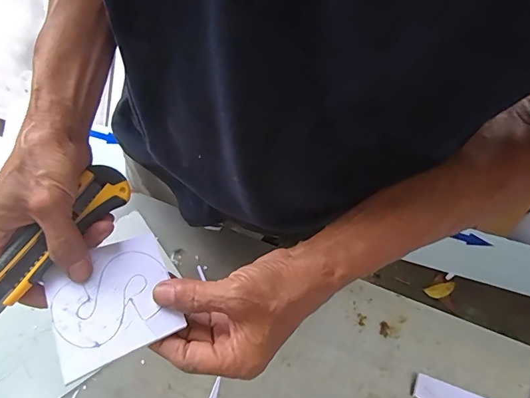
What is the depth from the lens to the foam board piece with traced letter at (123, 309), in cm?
30.4
